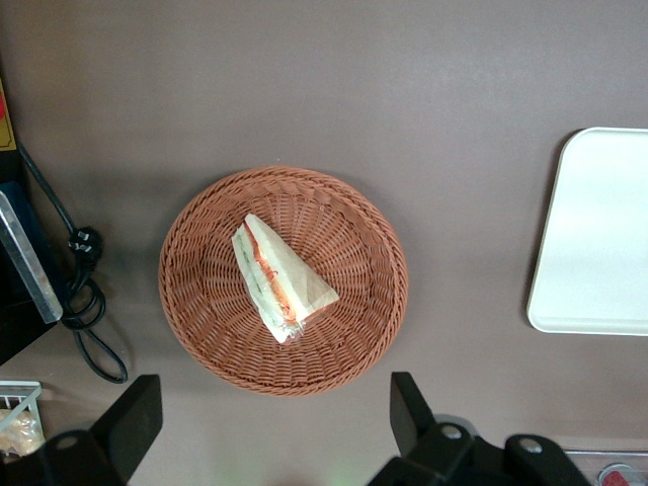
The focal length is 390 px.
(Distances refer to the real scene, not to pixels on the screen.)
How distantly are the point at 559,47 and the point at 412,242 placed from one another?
26.8 centimetres

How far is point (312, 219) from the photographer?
18.74 inches

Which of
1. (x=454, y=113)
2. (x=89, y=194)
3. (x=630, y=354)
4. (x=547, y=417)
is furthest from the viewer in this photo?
(x=547, y=417)

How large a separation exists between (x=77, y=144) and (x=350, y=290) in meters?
0.375

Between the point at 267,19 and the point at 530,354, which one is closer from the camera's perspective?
the point at 267,19

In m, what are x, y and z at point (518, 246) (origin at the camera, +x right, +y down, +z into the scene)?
(0.246, -0.002, 0.500)

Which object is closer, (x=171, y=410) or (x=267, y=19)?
(x=267, y=19)

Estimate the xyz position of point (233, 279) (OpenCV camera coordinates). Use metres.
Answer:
(-0.119, 0.040, 0.499)

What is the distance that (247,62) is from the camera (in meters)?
0.435

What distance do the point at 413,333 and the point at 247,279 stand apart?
0.247 m

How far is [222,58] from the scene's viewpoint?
434mm

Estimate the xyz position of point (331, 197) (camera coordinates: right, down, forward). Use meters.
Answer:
(0.005, -0.057, 0.442)

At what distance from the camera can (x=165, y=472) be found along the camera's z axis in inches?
24.70

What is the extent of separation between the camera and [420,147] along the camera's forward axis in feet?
1.516

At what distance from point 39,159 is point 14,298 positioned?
16.7 cm

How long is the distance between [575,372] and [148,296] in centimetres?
60.8

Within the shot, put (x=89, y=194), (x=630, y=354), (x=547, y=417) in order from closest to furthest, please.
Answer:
(x=89, y=194) → (x=630, y=354) → (x=547, y=417)

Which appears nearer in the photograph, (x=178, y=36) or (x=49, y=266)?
(x=178, y=36)

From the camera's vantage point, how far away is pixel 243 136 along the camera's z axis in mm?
460

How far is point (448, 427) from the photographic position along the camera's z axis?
107 mm

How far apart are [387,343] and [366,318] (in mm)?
47

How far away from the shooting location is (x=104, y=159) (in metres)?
0.470

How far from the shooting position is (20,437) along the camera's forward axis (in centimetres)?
54.6
